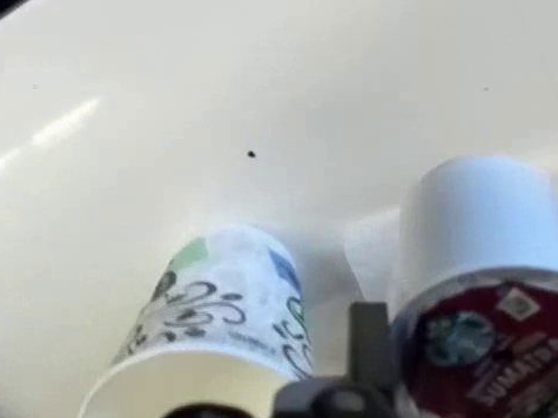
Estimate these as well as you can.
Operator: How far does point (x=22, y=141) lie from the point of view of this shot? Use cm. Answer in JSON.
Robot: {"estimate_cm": 38.1}
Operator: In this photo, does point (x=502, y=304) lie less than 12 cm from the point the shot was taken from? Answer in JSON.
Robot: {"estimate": false}
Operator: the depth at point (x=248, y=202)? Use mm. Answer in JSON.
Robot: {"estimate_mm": 386}
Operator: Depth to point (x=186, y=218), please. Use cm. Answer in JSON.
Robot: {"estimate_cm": 39.2}
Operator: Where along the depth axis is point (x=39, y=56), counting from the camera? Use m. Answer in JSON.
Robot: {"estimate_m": 0.366}
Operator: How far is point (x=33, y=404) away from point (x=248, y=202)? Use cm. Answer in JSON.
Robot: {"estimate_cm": 16.0}
